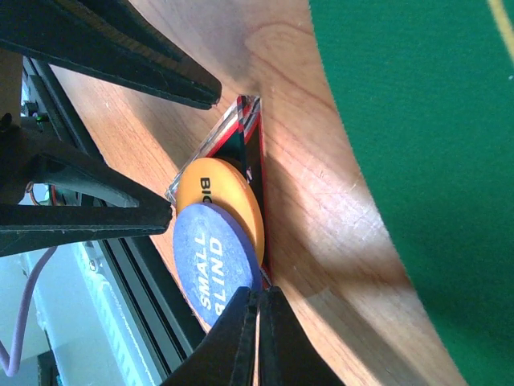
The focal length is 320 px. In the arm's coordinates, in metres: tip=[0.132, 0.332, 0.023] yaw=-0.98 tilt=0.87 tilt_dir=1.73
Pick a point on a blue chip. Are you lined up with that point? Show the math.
Blue chip: at (217, 263)
Where the gripper would land if lowered vertically: (294, 283)
Offset right in the image ≈ -0.017 m
Offset up in the image ≈ 0.007 m
Image right, in the arm's axes = (cos(yaw), sin(yaw)) = (cos(-0.98), sin(-0.98)) = (0.557, -0.830)
Image up, in the arm's axes = (-sin(yaw), cos(yaw)) = (0.830, 0.557)
Move = offset right × image right + offset up × image up = -0.017 × (0.557, -0.830) + 0.007 × (0.830, 0.557) = (-0.004, 0.018) m
Goal = tip + move = (0.132, 0.332) + (-0.004, 0.018) = (0.128, 0.350) m
Distance to move = √((-0.004)² + 0.018²) = 0.018 m
Lined up (within 0.02 m)? 0.018 < 0.02, so yes
